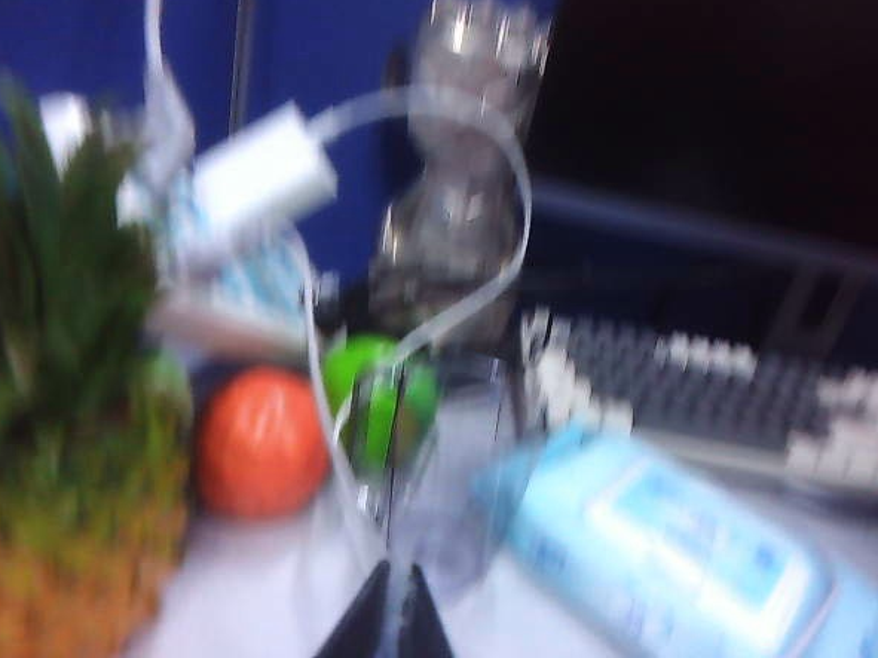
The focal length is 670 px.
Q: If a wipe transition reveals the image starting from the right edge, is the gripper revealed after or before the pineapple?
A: Before.
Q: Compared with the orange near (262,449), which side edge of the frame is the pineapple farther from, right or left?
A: Right.
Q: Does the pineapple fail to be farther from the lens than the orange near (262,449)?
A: Yes.
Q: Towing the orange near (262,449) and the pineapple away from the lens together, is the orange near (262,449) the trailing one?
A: No.
